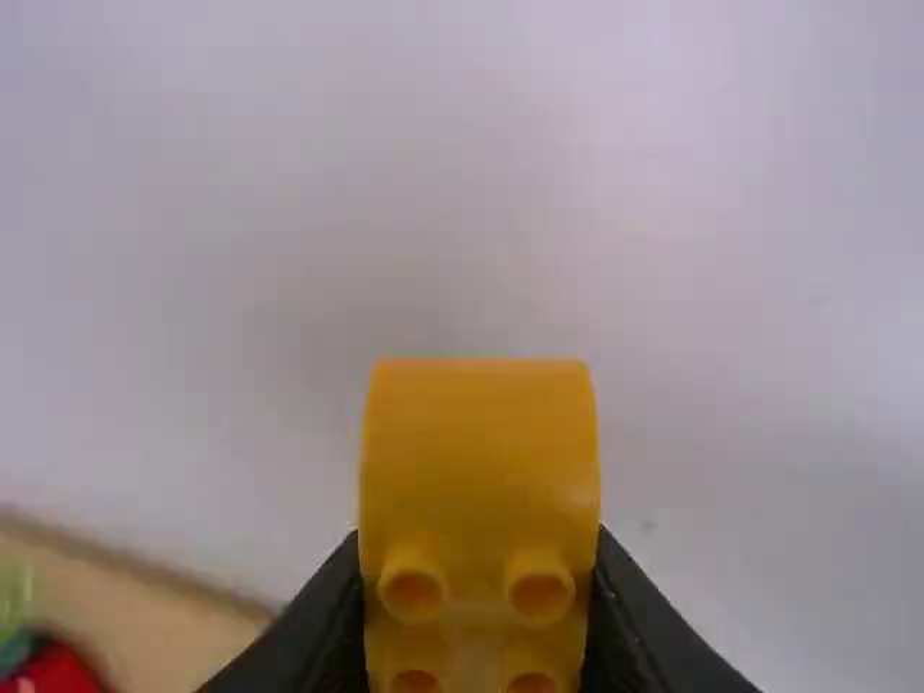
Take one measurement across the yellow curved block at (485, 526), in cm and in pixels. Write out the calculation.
Real span ~ 3.2 cm
Edge pixels: (360, 526), (598, 526)
Span in pixels = 598 - 360 = 238 px
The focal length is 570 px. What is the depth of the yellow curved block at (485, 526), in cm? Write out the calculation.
Distance from the camera = focal length * real span / span in pixels = 570 * 3.2 / 238 = 7.7 cm
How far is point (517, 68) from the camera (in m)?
0.157
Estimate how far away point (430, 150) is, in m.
0.167
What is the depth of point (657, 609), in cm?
6.5
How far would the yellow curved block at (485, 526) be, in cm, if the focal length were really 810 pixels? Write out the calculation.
Distance from the camera = focal length * real span / span in pixels = 810 * 3.2 / 238 = 10.9 cm
